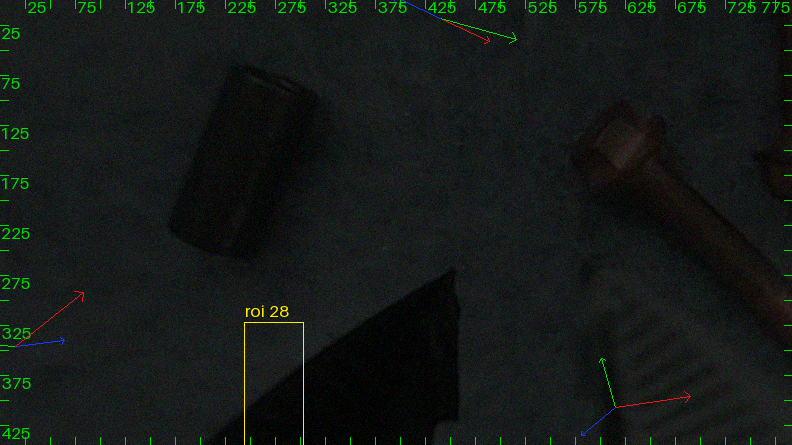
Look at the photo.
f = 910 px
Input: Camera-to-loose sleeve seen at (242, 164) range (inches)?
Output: Maybe 7in.
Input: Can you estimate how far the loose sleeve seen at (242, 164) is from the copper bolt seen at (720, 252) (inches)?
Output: Approximately 4in.
